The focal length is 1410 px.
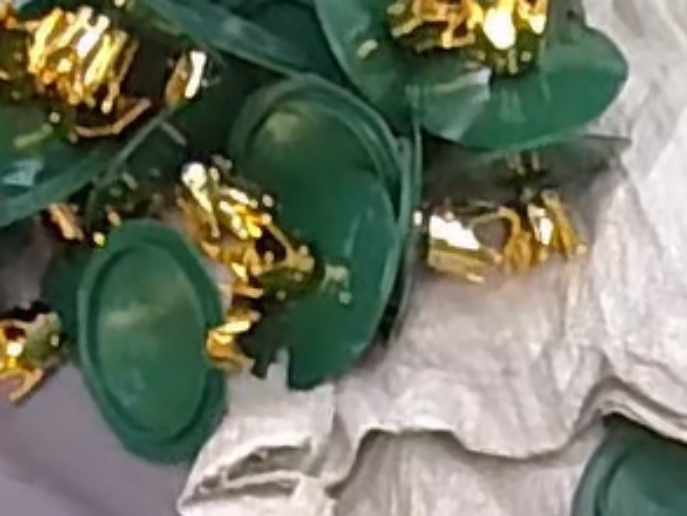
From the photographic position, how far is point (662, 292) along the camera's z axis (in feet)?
1.514

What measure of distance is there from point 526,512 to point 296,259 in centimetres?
11.0

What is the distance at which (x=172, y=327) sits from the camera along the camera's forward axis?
446mm

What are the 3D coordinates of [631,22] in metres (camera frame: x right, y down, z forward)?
(0.118, -0.097, 0.572)

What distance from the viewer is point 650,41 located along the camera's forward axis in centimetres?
56.1

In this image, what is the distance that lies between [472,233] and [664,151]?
8.4cm

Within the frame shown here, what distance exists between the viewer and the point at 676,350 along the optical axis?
1.447ft

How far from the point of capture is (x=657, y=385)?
1.455ft

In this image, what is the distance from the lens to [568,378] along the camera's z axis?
45.5cm

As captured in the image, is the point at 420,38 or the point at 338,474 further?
the point at 420,38

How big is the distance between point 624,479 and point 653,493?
10 millimetres

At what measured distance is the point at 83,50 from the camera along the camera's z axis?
0.450m

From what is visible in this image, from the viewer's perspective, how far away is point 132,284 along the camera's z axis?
0.463 meters

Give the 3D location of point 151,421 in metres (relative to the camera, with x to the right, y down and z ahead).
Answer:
(-0.061, 0.052, 0.450)

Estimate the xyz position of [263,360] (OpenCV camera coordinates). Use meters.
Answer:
(-0.026, 0.034, 0.466)

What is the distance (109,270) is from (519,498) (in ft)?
0.501

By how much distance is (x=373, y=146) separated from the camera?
458 mm

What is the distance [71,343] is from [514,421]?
0.493ft

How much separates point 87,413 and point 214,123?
0.353 ft

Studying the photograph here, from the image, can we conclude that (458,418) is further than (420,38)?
No
